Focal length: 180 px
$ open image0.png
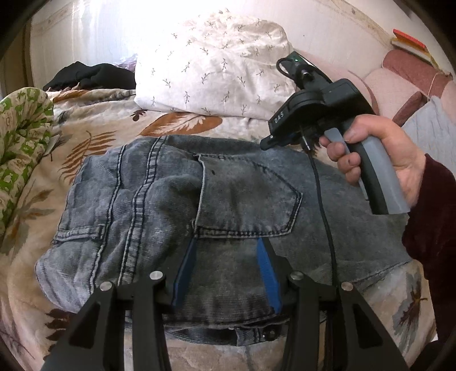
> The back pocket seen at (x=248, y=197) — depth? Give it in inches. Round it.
6 inches
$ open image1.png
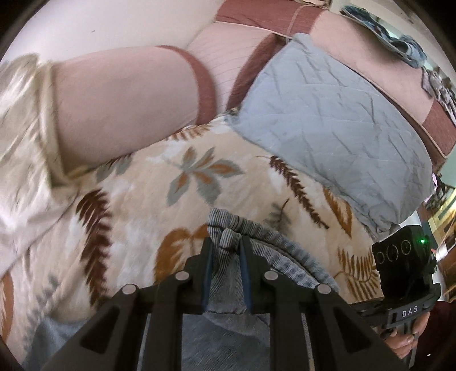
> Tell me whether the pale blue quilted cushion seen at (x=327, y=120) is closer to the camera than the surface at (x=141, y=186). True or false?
false
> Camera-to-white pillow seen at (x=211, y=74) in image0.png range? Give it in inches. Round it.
11 inches
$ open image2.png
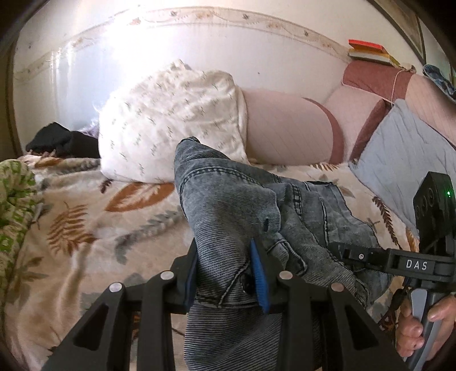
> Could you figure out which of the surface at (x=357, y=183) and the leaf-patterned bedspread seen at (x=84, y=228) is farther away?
the surface at (x=357, y=183)
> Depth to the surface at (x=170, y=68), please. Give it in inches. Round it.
17 inches
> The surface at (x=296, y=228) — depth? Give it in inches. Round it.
6 inches
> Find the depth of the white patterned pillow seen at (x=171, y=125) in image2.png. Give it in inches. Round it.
13 inches
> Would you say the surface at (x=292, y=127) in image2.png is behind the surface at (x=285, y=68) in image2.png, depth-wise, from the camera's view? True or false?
false
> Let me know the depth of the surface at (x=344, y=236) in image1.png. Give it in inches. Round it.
12 inches
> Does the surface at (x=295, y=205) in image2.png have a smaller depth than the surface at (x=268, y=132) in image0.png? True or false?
true
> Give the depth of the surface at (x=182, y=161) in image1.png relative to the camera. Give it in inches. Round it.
13 inches
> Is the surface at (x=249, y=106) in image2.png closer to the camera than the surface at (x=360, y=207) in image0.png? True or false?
false
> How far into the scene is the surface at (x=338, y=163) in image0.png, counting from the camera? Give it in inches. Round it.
6 inches
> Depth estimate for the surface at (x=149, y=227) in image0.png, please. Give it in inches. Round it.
4 inches
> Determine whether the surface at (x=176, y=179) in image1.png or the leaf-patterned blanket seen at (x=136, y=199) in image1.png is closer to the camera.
the leaf-patterned blanket seen at (x=136, y=199) in image1.png
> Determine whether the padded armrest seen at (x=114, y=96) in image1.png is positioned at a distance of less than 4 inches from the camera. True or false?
false
